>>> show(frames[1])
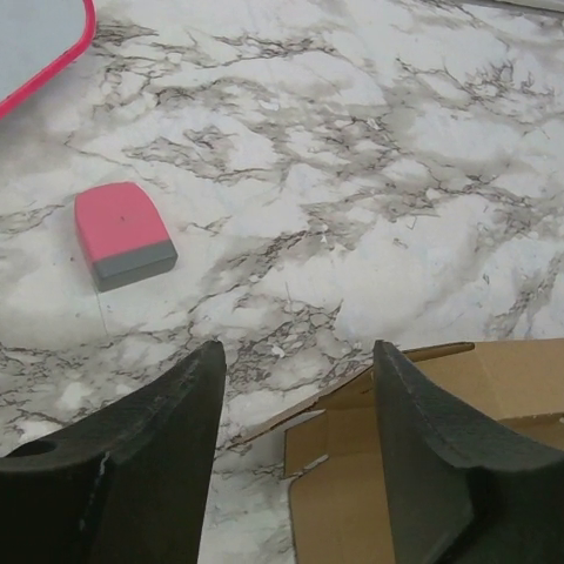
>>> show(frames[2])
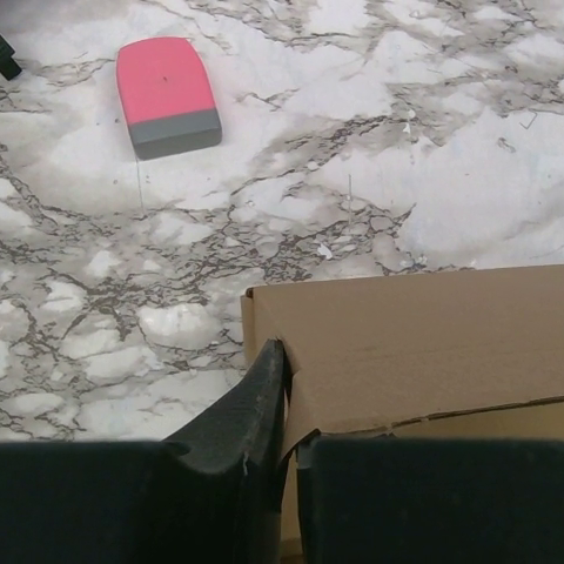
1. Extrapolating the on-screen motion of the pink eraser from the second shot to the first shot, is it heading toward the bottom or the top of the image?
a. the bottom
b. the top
a. the bottom
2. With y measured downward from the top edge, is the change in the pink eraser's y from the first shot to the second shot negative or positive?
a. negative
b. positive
a. negative
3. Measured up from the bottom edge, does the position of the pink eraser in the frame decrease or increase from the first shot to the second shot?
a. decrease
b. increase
b. increase
